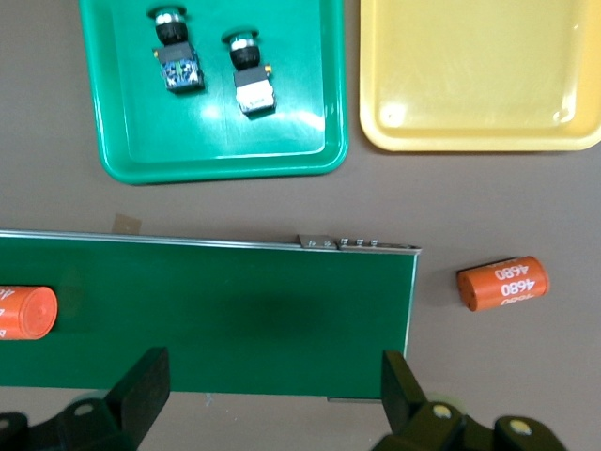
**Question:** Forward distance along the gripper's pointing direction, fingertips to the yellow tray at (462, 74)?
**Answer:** Around 24.2 centimetres forward.

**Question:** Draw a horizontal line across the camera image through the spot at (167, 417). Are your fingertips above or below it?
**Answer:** The fingertips appear above the spot at (167, 417) in the camera image.

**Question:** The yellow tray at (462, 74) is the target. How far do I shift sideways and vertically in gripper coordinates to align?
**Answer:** To line the gripper up with the yellow tray at (462, 74) in its own frame, it should move 18.3 centimetres right and 19.5 centimetres up.

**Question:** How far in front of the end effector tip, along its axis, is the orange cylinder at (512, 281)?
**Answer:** Approximately 21.5 centimetres.

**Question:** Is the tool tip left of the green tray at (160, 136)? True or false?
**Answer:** false

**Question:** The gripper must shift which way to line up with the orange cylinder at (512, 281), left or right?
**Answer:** Right, no doubt.

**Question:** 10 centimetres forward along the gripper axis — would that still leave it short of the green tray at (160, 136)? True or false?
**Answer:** true

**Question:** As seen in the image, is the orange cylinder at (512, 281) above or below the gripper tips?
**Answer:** The orange cylinder at (512, 281) appears above the gripper tips in the image.

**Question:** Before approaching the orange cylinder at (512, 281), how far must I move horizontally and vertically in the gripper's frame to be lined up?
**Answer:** The in-plane displacement from the gripper axis to the orange cylinder at (512, 281) amounts to 23.5 centimetres right and 2.3 centimetres down.

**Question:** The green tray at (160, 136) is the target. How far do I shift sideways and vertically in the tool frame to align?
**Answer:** The in-plane displacement from the gripper axis to the green tray at (160, 136) amounts to 13.9 centimetres left and 12.9 centimetres up.

